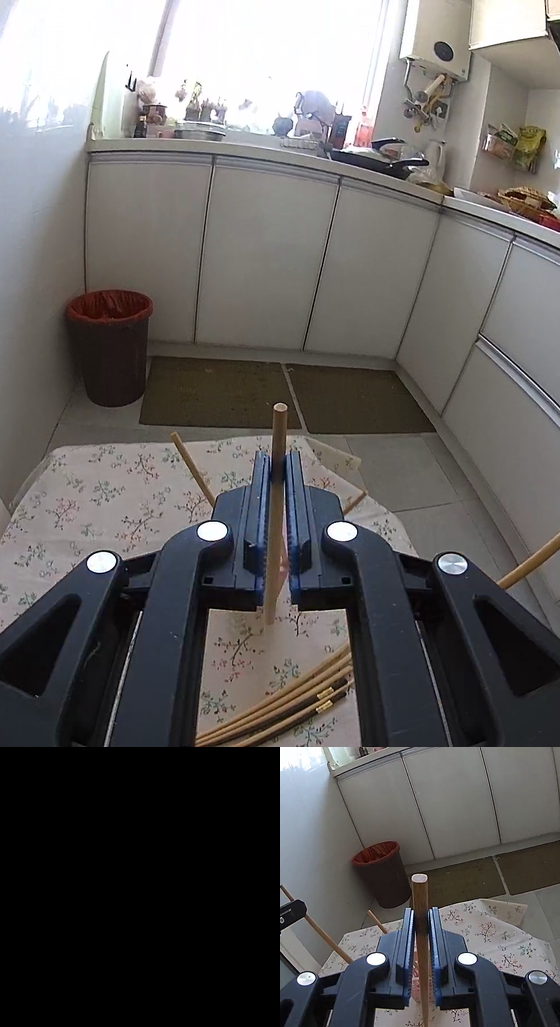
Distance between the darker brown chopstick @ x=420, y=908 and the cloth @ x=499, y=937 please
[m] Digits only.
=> 0.460
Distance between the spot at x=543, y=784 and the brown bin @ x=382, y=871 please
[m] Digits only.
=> 0.980
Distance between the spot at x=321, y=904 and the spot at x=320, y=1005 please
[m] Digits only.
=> 0.909
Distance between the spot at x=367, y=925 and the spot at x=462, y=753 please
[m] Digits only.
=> 1.015
